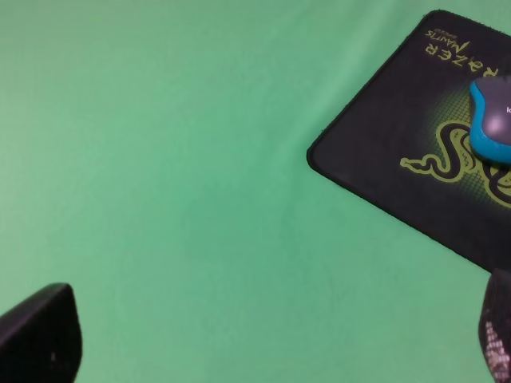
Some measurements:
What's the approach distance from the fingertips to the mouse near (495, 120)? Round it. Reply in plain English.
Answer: Along the tool axis, the mouse near (495, 120) sits beyond the tool tip by 29 centimeters.
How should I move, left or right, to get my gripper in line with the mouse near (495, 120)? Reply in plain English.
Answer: To reach the mouse near (495, 120), the hand has to go right.
